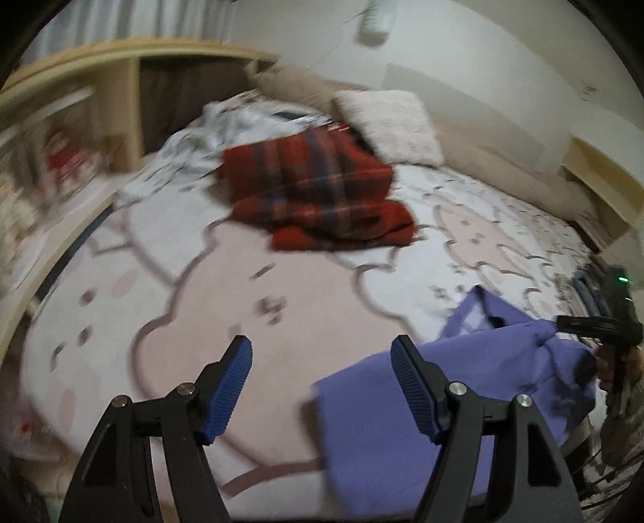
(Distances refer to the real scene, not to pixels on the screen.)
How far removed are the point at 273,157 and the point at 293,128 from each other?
15.7 centimetres

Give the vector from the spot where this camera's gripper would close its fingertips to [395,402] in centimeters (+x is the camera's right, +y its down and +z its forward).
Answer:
(6.1, 6.8, 4.3)

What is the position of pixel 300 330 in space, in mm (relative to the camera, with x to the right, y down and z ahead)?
(-20, 57, 251)

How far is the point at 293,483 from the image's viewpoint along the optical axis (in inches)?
5.59

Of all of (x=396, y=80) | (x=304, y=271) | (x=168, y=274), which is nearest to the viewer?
(x=168, y=274)

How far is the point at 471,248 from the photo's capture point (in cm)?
47.8

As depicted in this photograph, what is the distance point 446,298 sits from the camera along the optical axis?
1.147 ft

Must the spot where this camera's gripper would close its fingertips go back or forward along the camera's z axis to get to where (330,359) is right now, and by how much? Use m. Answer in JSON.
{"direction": "forward", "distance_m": 0.103}

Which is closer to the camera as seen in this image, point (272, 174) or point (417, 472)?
point (417, 472)

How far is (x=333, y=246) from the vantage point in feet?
1.205

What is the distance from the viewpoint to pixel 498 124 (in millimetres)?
959

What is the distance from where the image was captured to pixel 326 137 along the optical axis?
0.365 m

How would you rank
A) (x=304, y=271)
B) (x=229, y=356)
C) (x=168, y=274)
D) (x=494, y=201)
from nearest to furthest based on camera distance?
(x=229, y=356)
(x=168, y=274)
(x=304, y=271)
(x=494, y=201)

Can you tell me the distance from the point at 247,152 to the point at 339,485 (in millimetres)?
443

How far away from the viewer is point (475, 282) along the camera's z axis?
393 millimetres

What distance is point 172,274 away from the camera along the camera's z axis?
25.7 centimetres

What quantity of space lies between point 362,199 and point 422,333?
8.12 inches

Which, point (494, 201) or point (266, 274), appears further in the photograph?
point (494, 201)

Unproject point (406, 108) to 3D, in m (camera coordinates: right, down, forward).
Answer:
(0.337, -0.652, 0.756)

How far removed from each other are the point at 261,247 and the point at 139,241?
182mm

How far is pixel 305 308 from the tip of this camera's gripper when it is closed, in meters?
0.145

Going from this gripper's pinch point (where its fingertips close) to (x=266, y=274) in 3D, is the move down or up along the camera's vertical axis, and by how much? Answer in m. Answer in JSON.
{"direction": "up", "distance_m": 0.036}

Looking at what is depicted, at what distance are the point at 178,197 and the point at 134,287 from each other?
0.690ft

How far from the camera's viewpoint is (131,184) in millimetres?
341

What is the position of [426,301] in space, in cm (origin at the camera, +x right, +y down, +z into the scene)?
(15.7, 3.8, 33.6)

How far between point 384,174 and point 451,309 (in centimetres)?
22.8

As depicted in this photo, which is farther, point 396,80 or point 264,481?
point 396,80
